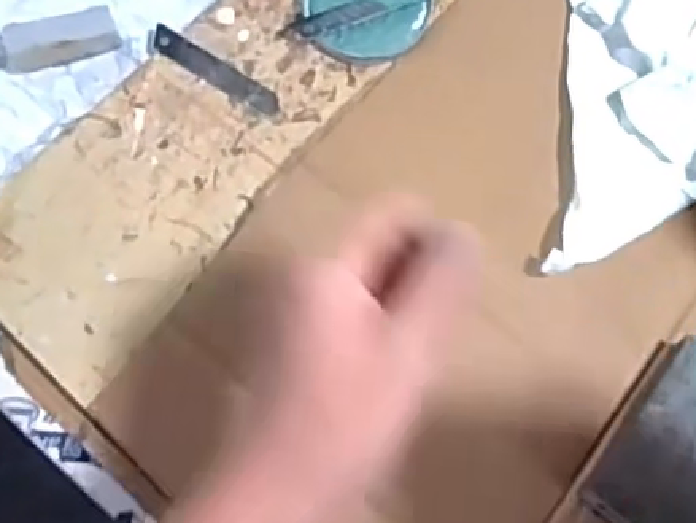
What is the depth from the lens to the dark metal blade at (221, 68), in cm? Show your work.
Edge pixels: (152, 33), (279, 112)
Real size across the line of sight ≈ 9.4 cm
Apparent size = √((279 - 152)² + (112 - 33)²) = 150 px
Focal length ≈ 890 px
Distance = focal length · real size / apparent size = 890 · 9.4 / 150 = 55.8 cm
